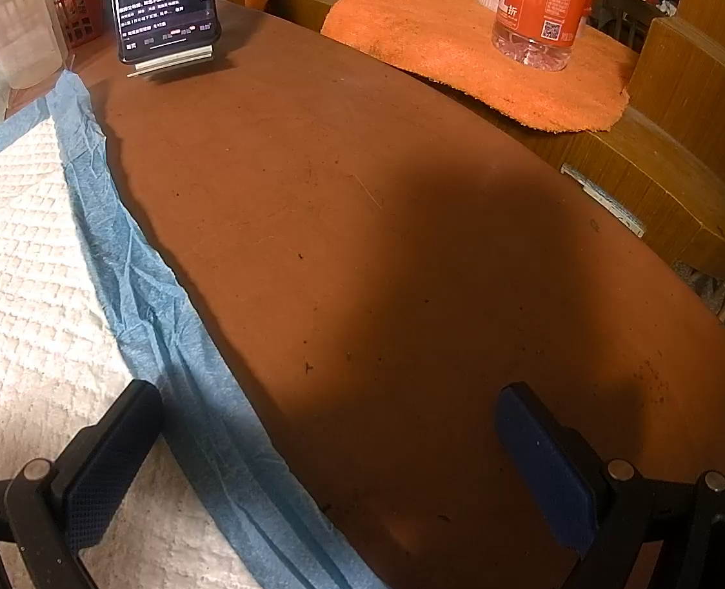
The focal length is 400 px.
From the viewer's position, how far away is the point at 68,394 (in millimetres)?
112

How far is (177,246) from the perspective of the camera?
0.516 feet

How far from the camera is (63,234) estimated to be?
147 mm

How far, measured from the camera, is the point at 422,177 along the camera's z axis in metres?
0.194

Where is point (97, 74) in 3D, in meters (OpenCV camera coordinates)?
(-0.221, -0.184, 0.241)

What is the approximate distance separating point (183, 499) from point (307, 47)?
0.312 m

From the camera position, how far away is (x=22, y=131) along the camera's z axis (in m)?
0.187

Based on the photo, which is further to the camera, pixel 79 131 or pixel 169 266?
pixel 79 131

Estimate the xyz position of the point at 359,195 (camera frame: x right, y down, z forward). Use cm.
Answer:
(-0.1, -4.6, 18.3)

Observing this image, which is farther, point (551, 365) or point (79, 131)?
point (79, 131)

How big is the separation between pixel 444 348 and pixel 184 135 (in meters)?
0.181

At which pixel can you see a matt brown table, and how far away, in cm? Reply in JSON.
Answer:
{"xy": [398, 253], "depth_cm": 16.6}

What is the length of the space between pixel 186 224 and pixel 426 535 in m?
0.156

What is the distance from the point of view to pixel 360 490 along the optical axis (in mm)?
113

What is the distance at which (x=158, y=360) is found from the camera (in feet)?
0.414

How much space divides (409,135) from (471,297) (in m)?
0.108

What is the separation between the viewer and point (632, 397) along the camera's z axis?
135 millimetres

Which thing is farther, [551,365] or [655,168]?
[655,168]
